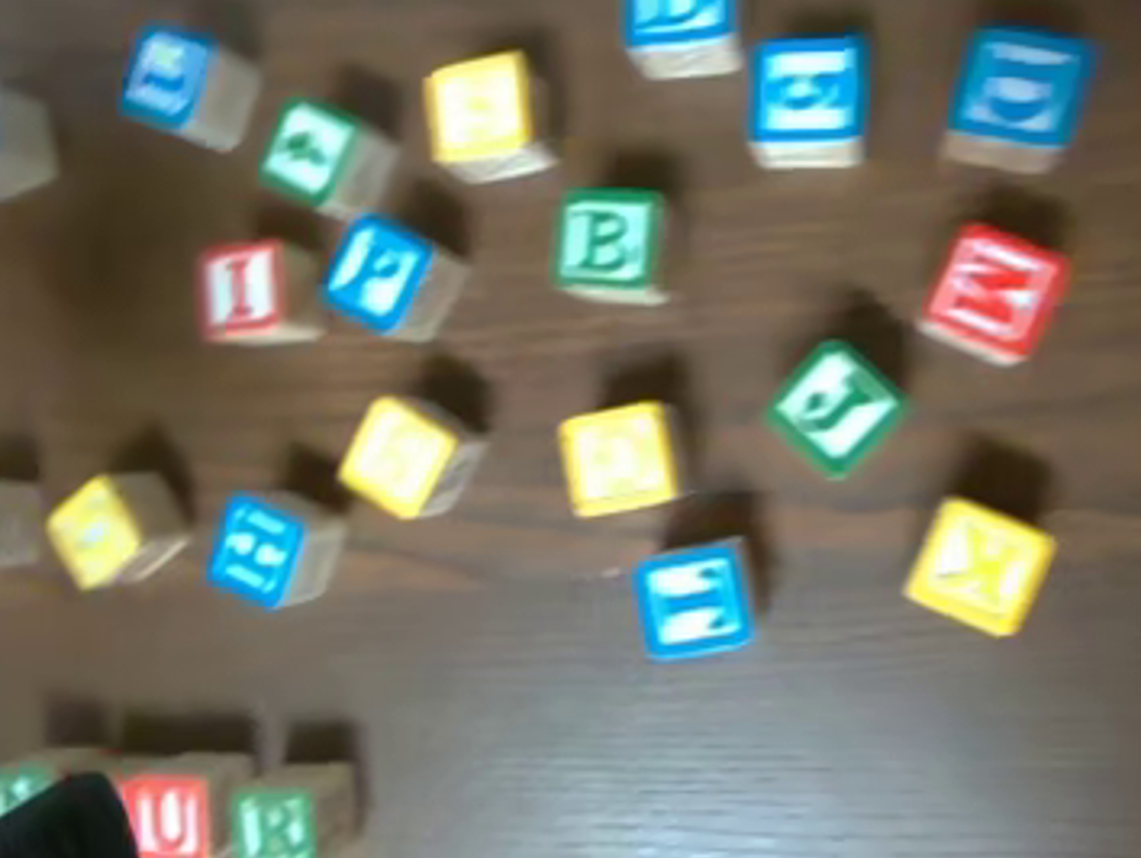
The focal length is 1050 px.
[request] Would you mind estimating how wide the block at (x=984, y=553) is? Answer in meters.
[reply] I'd put it at 0.033 meters.
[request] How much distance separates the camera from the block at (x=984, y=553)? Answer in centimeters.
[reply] Roughly 29.0 centimeters.
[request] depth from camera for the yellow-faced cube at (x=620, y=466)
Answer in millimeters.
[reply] The camera is 318 millimeters from the yellow-faced cube at (x=620, y=466).
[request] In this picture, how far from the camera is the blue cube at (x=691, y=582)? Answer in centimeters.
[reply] It's about 31.2 centimeters away.
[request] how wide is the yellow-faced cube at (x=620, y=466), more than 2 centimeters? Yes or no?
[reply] yes
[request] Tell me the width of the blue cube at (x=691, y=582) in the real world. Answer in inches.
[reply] About 1.3 inches.
